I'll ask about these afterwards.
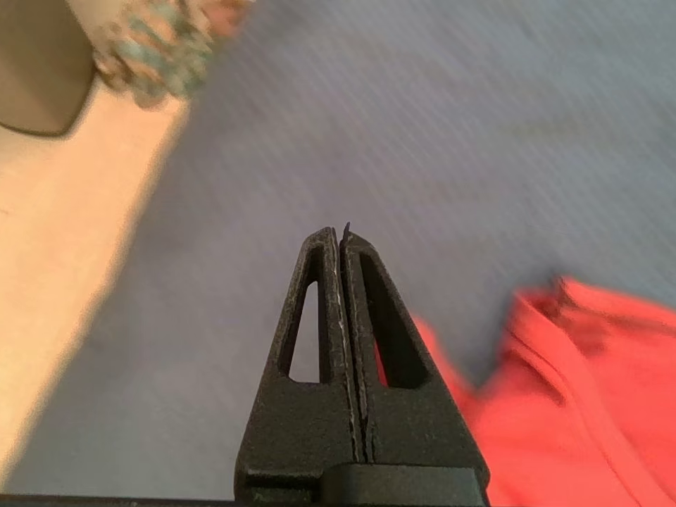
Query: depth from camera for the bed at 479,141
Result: 22.5 cm
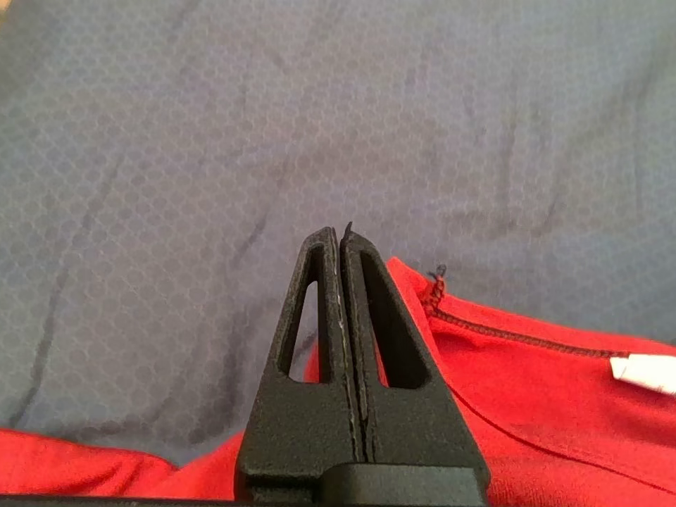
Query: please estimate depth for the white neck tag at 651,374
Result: 18.0 cm
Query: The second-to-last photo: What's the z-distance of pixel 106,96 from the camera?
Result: 81.1 cm
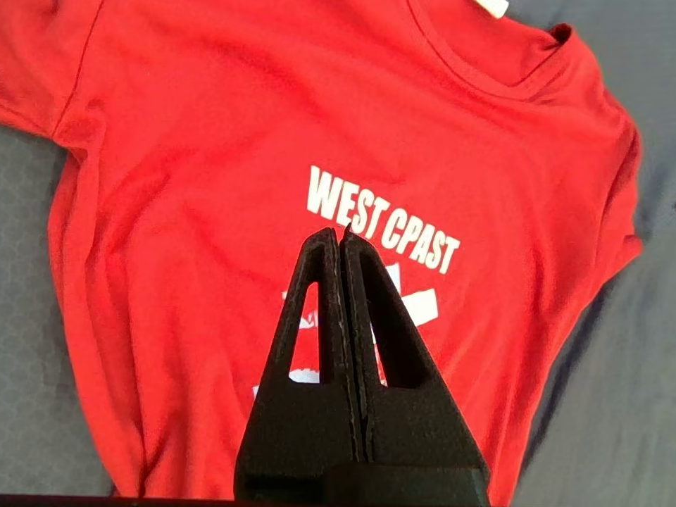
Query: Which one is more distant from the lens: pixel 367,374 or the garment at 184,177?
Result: The garment at 184,177
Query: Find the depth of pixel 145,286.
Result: 19.4 cm
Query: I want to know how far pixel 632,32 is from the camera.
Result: 44.9 cm
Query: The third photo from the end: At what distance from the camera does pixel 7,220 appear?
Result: 71.1 cm
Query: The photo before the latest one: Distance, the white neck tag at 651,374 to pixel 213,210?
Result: 18.0 cm
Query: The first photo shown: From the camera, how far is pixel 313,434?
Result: 7.3 cm
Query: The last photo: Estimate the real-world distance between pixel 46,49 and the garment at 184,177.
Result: 7.1 cm
